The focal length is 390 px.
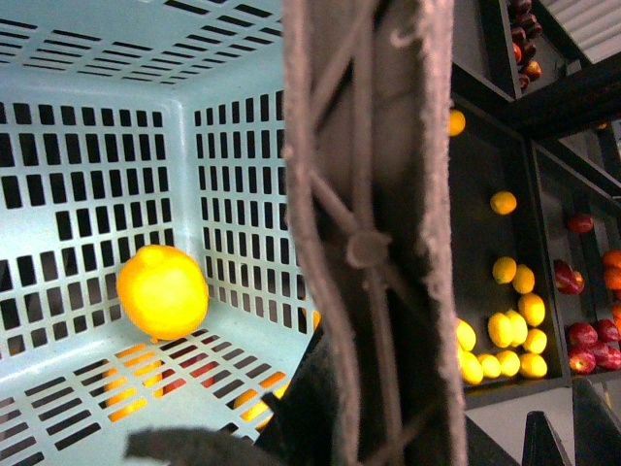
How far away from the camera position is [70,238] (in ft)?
0.91

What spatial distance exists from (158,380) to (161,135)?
0.19m

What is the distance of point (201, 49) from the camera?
0.23 m

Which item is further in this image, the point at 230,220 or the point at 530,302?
the point at 530,302

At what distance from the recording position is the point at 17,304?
0.26 metres

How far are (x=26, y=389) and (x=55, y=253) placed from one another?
0.09 metres

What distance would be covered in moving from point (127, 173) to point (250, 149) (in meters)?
0.10

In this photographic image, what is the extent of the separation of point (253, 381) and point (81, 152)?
0.688 feet

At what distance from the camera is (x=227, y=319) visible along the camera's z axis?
0.33 m

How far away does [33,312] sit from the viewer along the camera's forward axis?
26.9cm

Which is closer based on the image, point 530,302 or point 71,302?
point 71,302

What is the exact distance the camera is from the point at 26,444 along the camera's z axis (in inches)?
8.67

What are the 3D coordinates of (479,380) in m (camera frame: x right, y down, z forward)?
(0.369, 0.308, 0.836)

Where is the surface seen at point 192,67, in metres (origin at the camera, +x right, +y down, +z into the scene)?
(-0.079, -0.114, 0.259)

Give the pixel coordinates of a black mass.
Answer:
(308,404)

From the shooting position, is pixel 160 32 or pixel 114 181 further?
pixel 114 181

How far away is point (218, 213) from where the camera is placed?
321 millimetres

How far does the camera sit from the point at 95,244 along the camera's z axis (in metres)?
0.29
